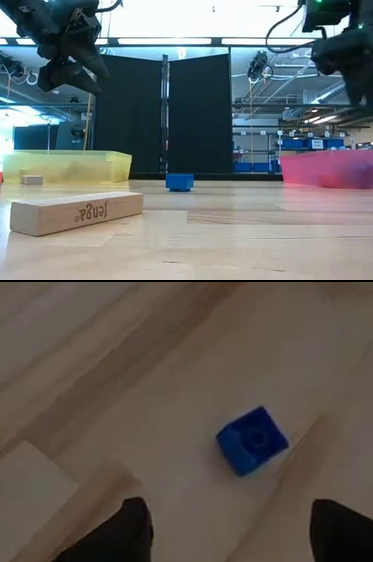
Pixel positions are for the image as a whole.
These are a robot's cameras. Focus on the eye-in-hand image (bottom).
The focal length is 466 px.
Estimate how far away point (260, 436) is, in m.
0.295
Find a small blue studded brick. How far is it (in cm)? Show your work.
Position in the image: (250, 443)
Endpoints: (225, 457), (275, 424)
Span in the image = √((275 - 225)² + (457 - 424)²) = 60 px
True span ≈ 3.9 cm
Depth = focal length · true span / span in the image = 466 · 3.9 / 60 = 30.3 cm
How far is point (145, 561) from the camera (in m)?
0.096
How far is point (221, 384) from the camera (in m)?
0.324
